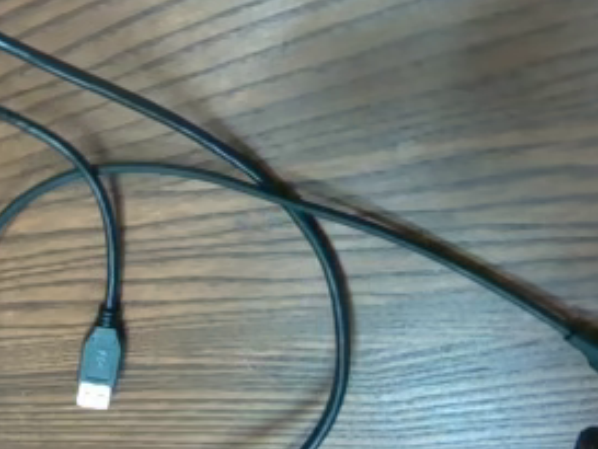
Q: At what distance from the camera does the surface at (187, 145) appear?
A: 25 cm
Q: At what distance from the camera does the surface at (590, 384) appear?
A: 25 cm
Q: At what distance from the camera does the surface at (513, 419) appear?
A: 26 cm
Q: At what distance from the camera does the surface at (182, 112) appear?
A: 24 cm
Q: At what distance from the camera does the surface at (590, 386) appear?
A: 25 cm
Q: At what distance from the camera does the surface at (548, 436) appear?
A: 26 cm
